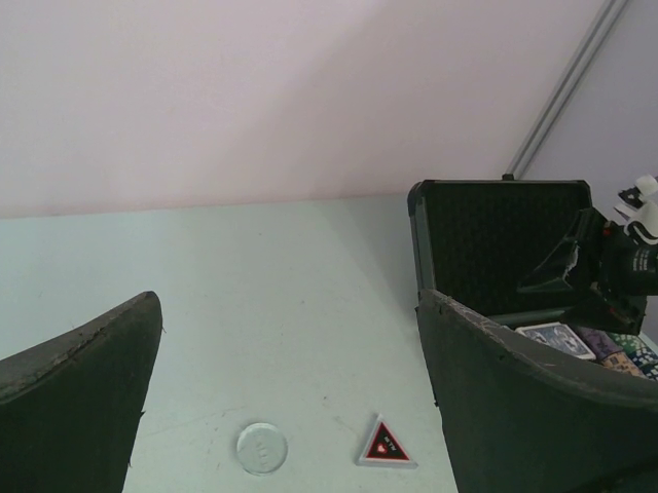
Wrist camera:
From the camera's viewpoint, the farther of point x=250, y=233 and point x=172, y=473 is point x=250, y=233.
Of the two, point x=308, y=458 and point x=508, y=400, the one nearest the camera is point x=508, y=400.
The Euclidean distance from point x=250, y=233 to point x=66, y=68 measures 36.1 cm.
In terms of distance to the camera, between point x=10, y=195 and point x=22, y=299 the larger belongs to point x=10, y=195.
Point x=66, y=68 sits 55.4 cm from the camera.
